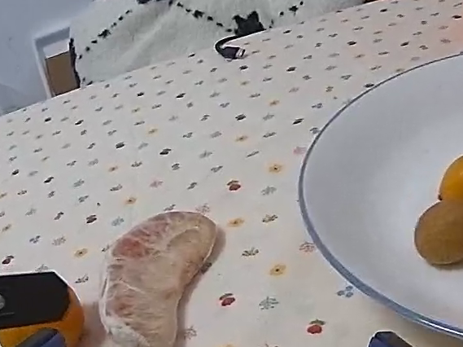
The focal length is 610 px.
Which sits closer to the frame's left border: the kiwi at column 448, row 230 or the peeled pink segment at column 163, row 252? The peeled pink segment.
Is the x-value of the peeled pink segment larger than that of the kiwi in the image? No.
